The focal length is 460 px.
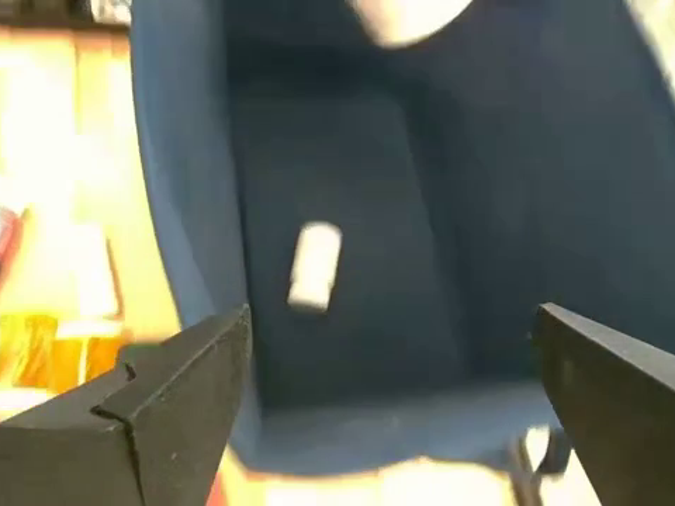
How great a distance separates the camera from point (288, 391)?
39.5cm

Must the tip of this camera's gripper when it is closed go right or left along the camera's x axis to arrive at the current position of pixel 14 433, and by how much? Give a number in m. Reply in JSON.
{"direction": "left", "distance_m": 0.045}

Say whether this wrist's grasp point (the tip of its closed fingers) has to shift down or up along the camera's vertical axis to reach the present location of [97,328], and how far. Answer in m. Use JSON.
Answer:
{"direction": "down", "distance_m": 0.039}

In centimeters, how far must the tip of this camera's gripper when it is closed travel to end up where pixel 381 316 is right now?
33.6

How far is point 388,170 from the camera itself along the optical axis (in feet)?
1.651

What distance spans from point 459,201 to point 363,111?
0.518ft

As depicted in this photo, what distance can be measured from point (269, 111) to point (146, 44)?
0.993 ft

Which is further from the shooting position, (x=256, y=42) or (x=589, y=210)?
(x=256, y=42)

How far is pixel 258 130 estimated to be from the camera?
47.9 centimetres

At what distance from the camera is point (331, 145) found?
0.496m

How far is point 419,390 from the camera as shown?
16.64 inches

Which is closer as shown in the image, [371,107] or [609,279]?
[609,279]

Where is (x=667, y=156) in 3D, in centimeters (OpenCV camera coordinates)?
(20.5, -6.0, 27.2)

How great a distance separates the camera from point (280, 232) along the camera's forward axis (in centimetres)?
44.5

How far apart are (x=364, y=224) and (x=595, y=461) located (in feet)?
1.300

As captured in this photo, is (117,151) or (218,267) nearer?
(218,267)

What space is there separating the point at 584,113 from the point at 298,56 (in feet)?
0.929

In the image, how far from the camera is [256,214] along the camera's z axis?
44.5 cm

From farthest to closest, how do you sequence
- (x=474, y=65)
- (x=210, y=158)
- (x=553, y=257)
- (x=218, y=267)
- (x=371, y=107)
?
(x=371, y=107)
(x=474, y=65)
(x=553, y=257)
(x=210, y=158)
(x=218, y=267)

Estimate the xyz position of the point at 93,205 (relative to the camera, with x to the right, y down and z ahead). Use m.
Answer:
(-0.218, -0.042, 0.419)

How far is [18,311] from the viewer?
355 mm

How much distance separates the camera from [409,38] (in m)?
0.457

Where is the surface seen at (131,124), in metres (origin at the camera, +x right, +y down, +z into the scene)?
(-0.201, -0.126, 0.456)

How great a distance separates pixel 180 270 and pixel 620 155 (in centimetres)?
28.8

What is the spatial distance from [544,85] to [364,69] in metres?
0.210

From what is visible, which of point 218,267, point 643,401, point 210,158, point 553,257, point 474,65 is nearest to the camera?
point 643,401

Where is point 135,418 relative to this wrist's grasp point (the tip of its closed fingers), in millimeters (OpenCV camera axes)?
(-42, 3, -48)
